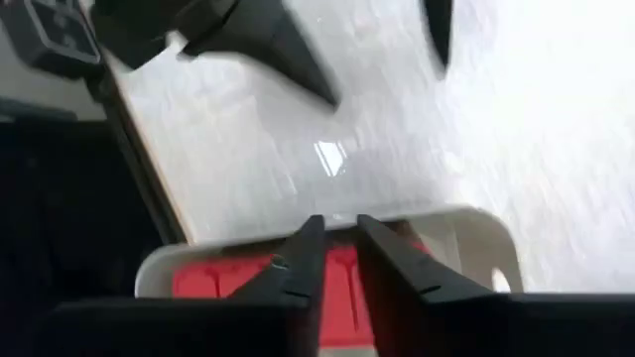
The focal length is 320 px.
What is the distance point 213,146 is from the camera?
25.6cm

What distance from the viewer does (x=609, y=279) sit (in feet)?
0.71

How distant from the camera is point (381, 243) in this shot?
8.3cm

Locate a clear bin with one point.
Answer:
(228, 280)

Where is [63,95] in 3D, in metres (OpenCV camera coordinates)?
(-0.213, -0.069, 0.270)

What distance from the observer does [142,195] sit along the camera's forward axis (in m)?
0.27

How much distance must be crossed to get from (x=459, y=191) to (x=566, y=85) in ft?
0.33

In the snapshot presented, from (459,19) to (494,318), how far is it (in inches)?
9.44

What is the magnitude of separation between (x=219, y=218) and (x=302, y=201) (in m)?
0.07

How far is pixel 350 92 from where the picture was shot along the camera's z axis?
23.8 cm

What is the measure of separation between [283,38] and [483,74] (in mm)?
152

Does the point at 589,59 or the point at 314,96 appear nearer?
the point at 314,96

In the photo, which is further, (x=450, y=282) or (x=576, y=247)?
(x=576, y=247)

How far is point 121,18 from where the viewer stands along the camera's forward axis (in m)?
0.14

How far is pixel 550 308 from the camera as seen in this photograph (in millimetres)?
36

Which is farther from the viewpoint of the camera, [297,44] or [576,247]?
[576,247]

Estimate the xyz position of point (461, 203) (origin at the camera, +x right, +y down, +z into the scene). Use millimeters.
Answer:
(104, 19, 231)

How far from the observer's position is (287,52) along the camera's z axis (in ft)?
0.48
